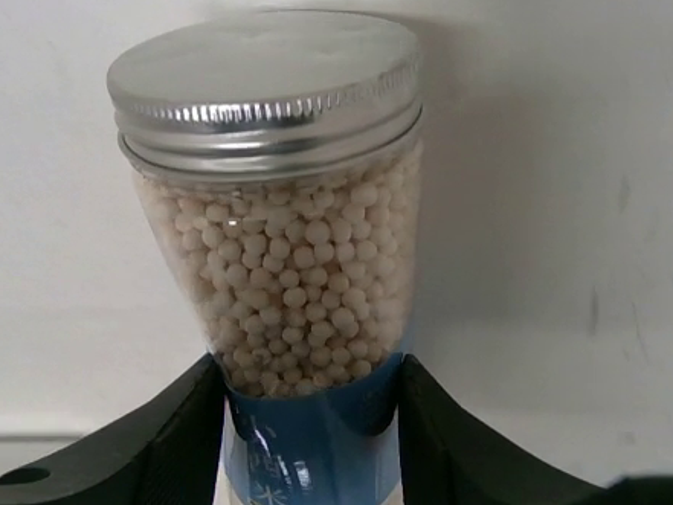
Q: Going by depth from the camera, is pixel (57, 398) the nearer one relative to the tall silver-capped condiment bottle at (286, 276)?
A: no
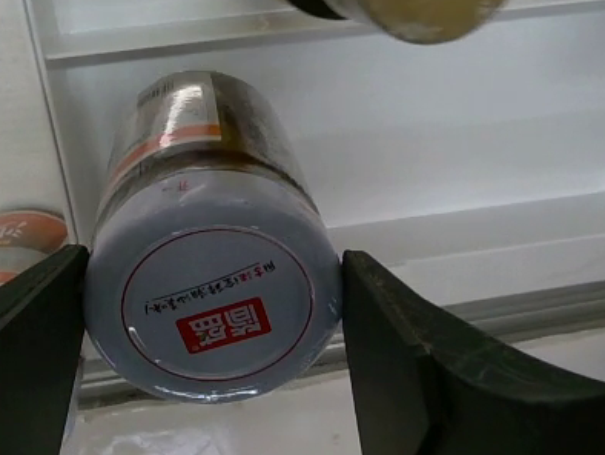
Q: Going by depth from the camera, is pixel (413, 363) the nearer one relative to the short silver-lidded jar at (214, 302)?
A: yes
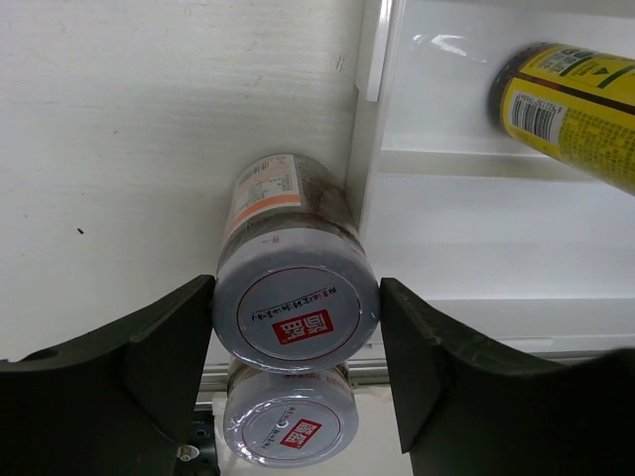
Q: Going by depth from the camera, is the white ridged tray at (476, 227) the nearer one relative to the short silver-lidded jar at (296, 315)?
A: no
